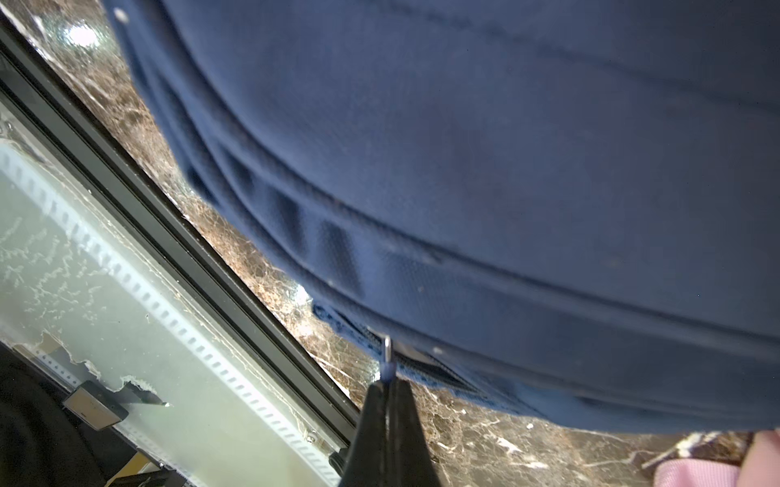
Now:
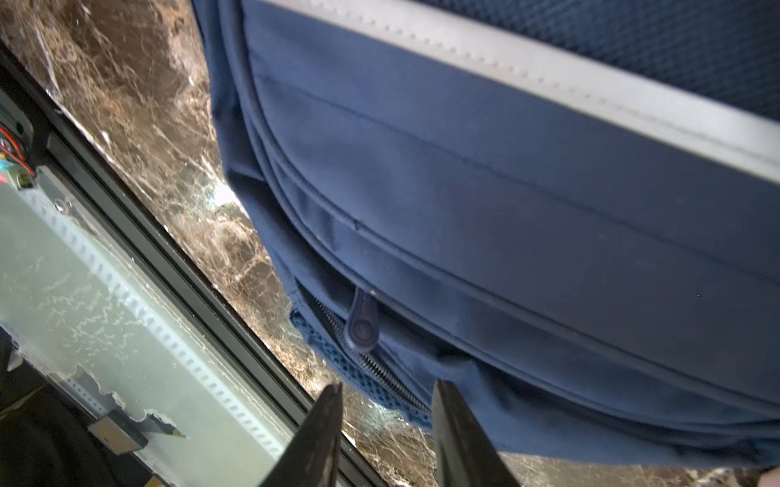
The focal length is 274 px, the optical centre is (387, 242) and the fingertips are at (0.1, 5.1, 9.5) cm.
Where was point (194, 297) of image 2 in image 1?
[164, 234]
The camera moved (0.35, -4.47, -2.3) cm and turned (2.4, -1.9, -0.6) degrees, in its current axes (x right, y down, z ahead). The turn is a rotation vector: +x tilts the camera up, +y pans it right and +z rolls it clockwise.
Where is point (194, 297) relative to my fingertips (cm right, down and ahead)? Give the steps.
Same point in image 1: (164, 234)
Lens distortion: small, but non-square pixels can throw off triangulation
Depth ≈ 24.1 cm
Right of the camera ≈ -17.0 cm
Down from the camera ≈ 4.5 cm
From the fingertips = (right, down, depth) - fingertips = (-17.0, 4.5, 24.1) - (0.1, 5.1, 9.5) = (-17.1, -0.6, 14.6) cm
Would closing now pinch that exact spot? no
